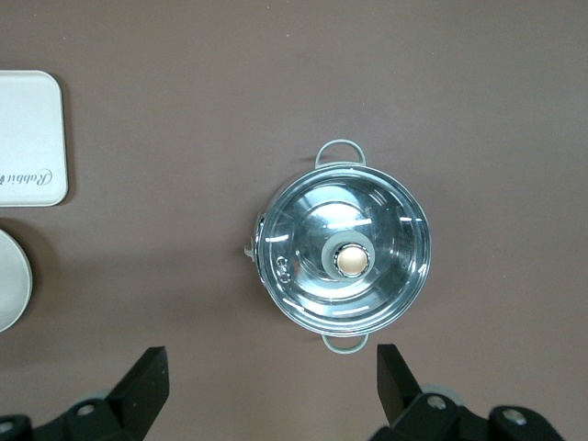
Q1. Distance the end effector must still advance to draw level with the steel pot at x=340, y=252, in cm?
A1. 28.2 cm

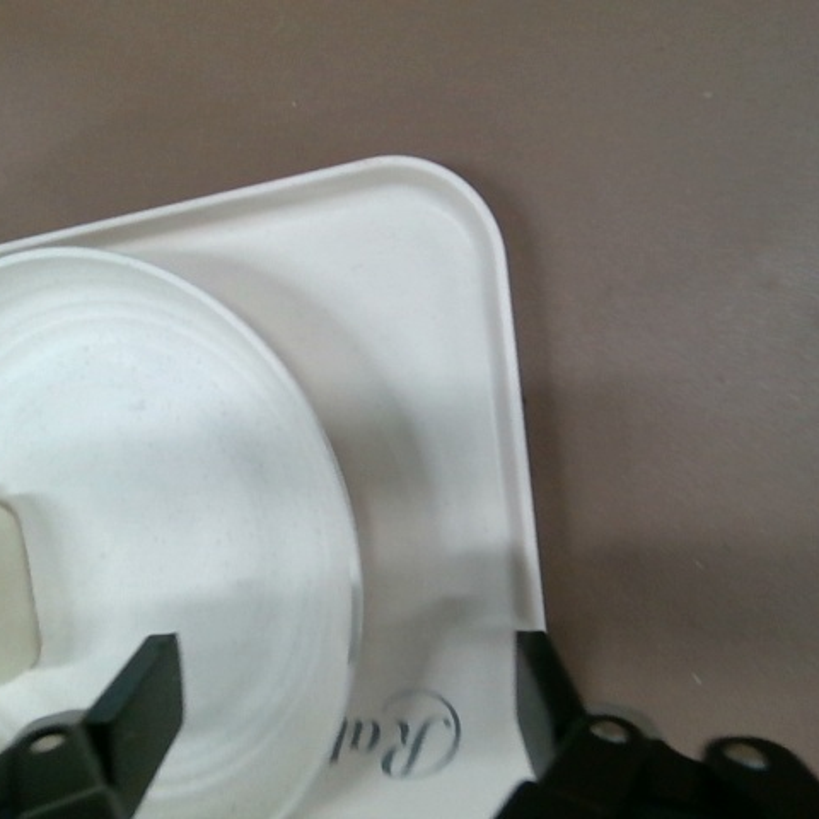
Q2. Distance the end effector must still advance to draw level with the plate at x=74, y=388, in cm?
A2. 8.0 cm

